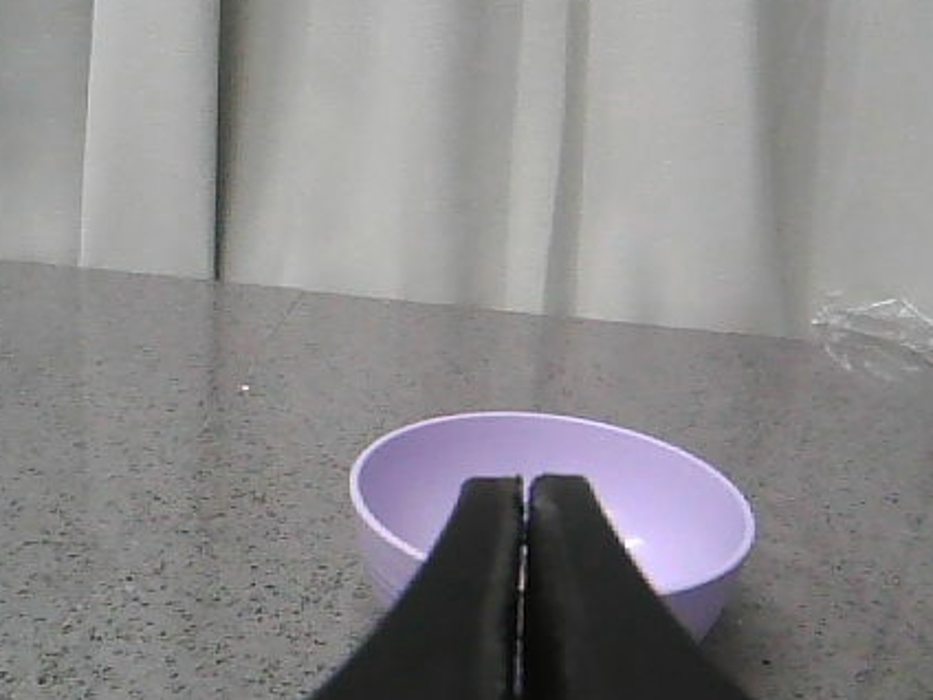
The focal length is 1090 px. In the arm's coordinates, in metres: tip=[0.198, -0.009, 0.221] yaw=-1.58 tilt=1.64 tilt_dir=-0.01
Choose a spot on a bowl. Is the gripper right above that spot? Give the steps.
Bowl: at (654, 505)
Going straight down, the gripper lands: below the image
Gap right in the image ≈ 0.071 m
Gap up in the image ≈ 0.259 m
Image right, in the arm's axes = (cos(yaw), sin(yaw)) = (cos(-1.58), sin(-1.58)) = (-0.009, -1.000)
Image up, in the arm's axes = (-sin(yaw), cos(yaw)) = (1.000, -0.009)
Move = gap right * image right + gap up * image up = 0.071 * (-0.009, -1.000) + 0.259 * (1.000, -0.009) = (0.258, -0.073) m
New position = tip + move = (0.198, -0.009) + (0.258, -0.073) = (0.456, -0.082) m
Length of the move = sqrt(0.258^2 + (-0.073)^2) = 0.268 m
Lined up (within 0.02 m)? 0.268 >= 0.02, so no
